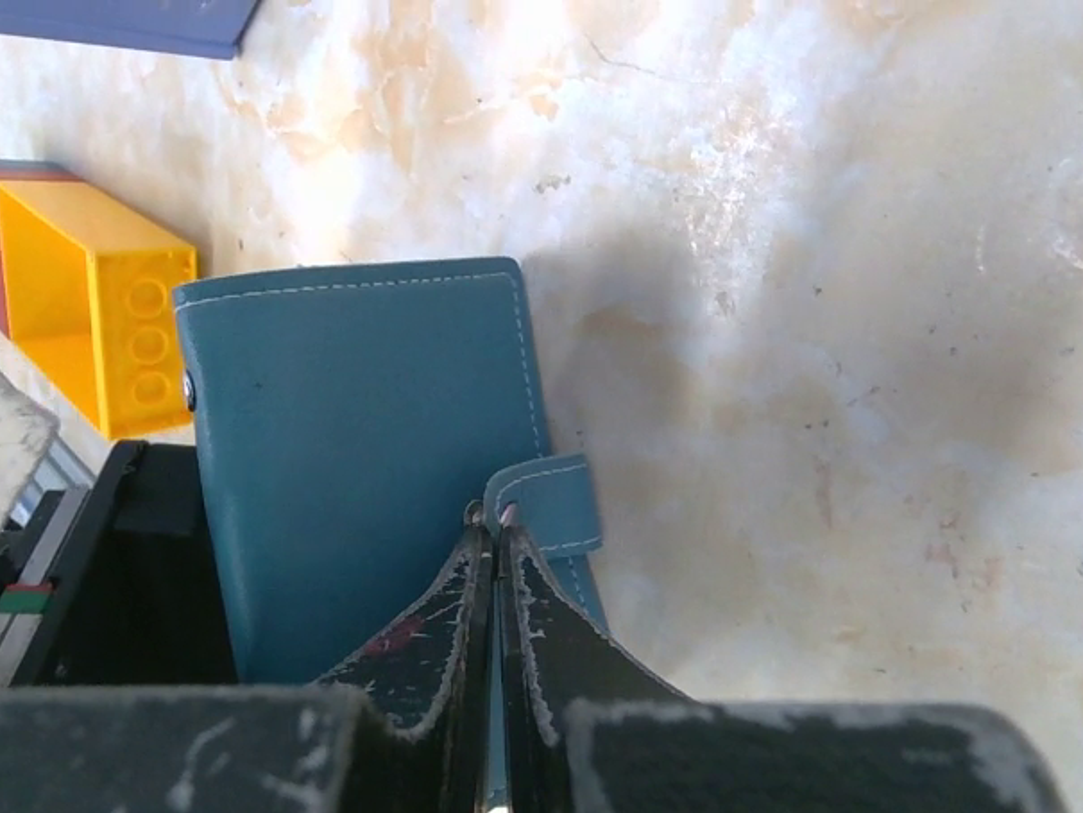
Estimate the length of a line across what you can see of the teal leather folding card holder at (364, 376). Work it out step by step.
True span ≈ 6.3 cm
Edge pixels: (204, 490), (545, 425)
Apparent span = √((545 − 204)² + (490 − 425)²) = 347 px
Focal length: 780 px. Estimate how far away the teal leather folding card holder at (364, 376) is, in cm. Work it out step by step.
Distance from the camera = focal length × true span ÷ apparent span = 780 × 6.3 ÷ 347 = 14.2 cm
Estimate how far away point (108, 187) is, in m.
0.294
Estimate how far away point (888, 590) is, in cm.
13.1
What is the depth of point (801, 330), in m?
0.132
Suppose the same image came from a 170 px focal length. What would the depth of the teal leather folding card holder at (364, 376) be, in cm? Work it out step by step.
Distance from the camera = focal length × true span ÷ apparent span = 170 × 6.3 ÷ 347 = 3.1 cm
